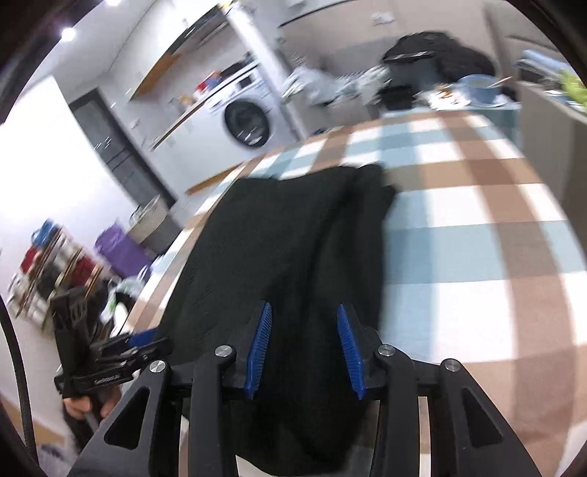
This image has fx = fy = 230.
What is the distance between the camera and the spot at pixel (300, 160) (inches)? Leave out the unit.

17.7

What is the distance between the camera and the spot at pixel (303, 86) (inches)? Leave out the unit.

49.1

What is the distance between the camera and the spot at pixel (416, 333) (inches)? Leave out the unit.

5.7

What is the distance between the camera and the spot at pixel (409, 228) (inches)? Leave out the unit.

8.4

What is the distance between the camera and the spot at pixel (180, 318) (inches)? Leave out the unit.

8.6

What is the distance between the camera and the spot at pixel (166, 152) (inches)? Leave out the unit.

98.5

